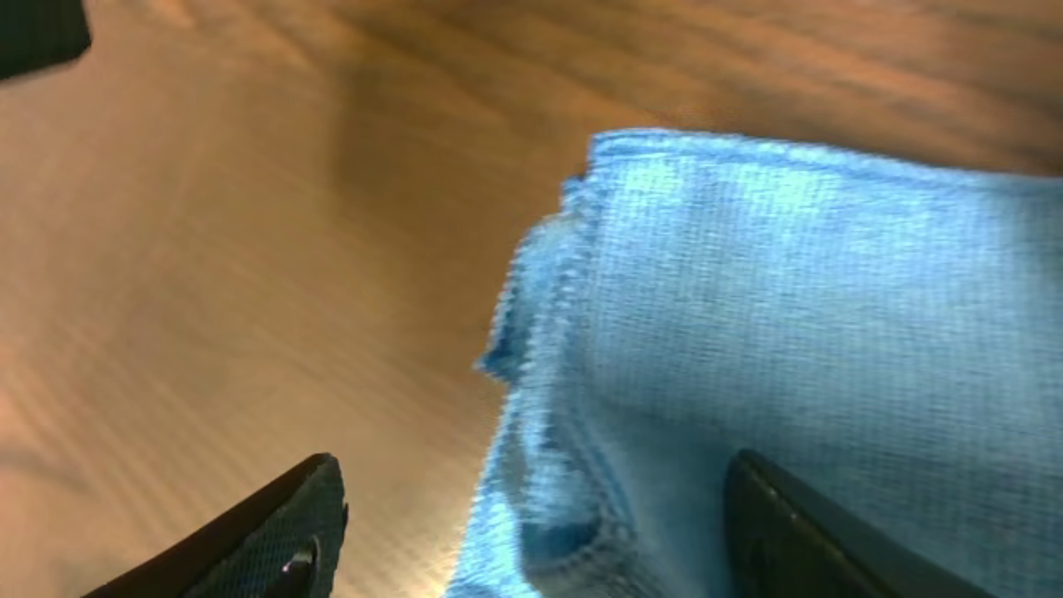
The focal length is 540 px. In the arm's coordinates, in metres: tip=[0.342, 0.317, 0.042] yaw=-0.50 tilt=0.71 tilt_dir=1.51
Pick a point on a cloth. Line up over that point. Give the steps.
Cloth: at (784, 299)
Going straight down, the gripper lands at: (593, 466)
Error right in the image ~ 0.048 m
Error up in the image ~ 0.040 m
Image right, in the arm's axes = (cos(yaw), sin(yaw)) = (cos(-0.50), sin(-0.50)) = (0.878, -0.479)
Image up, in the arm's axes = (-sin(yaw), cos(yaw)) = (0.479, 0.878)
Move = error right * image right + error up * image up = 0.048 * (0.878, -0.479) + 0.040 * (0.479, 0.878) = (0.061, 0.012) m
Goal = tip + move = (0.342, 0.317) + (0.061, 0.012) = (0.403, 0.329) m
Length of the move = sqrt(0.061**2 + 0.012**2) = 0.062 m
Lined up already (within 0.02 m)? 0.062 >= 0.02, so no
